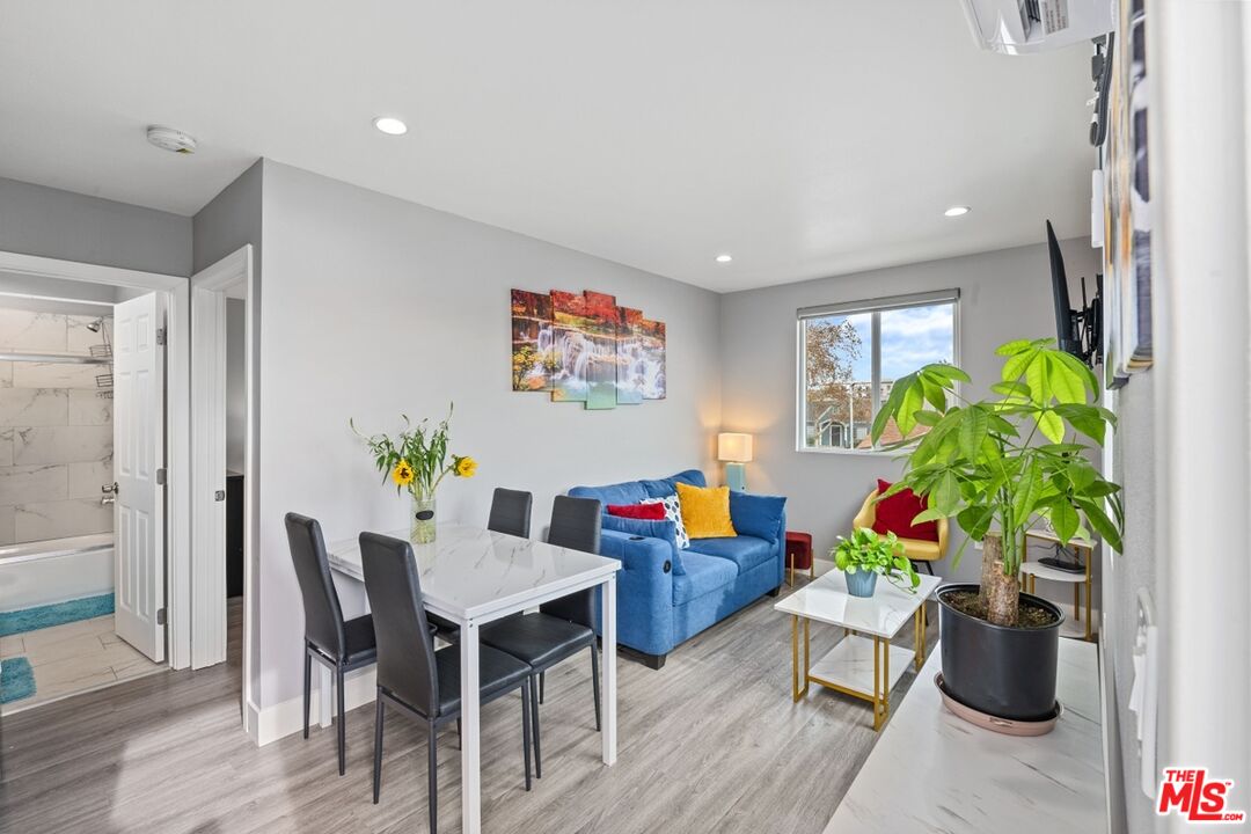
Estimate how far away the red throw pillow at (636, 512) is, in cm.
375.0
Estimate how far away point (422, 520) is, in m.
2.734
